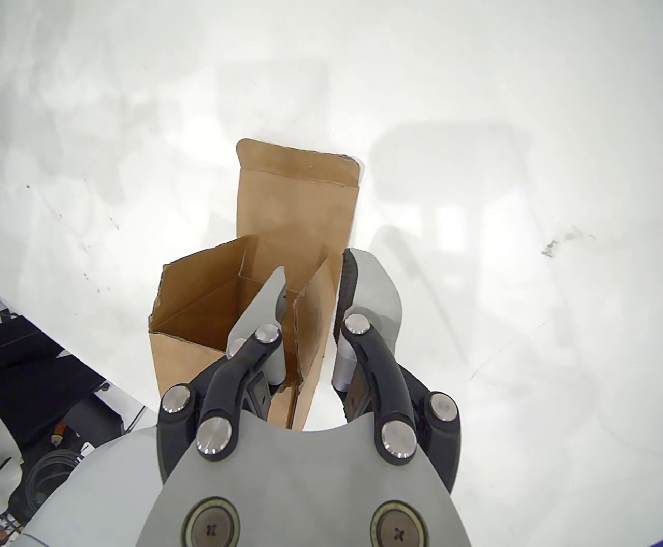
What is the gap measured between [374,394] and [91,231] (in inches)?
11.42

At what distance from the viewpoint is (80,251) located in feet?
0.818

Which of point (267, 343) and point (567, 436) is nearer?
point (267, 343)

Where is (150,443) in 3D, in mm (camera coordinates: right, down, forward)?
(-270, 294, 403)

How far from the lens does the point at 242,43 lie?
0.450 ft

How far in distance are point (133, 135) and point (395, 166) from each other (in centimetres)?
19.0

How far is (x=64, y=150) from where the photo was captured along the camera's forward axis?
0.684 feet

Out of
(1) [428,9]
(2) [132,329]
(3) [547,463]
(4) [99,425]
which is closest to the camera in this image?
(1) [428,9]

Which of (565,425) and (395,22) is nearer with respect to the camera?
(395,22)

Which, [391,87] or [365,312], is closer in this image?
[365,312]

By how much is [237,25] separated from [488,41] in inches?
5.25

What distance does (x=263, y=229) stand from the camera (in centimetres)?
16.4

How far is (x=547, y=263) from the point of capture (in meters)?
0.128

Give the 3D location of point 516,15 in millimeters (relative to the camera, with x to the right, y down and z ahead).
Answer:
(93, -115, 97)

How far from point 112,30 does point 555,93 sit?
0.272m

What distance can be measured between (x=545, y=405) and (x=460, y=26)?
0.233 metres

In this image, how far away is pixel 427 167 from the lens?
0.431 feet

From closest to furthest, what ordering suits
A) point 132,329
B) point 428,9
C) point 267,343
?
point 267,343 → point 428,9 → point 132,329

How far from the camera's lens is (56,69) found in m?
0.181

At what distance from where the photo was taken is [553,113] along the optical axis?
10.5cm

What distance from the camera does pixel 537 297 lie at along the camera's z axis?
0.135m

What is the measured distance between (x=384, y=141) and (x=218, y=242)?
136 mm

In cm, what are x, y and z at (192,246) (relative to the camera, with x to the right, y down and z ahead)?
(-9.8, -1.6, 20.1)
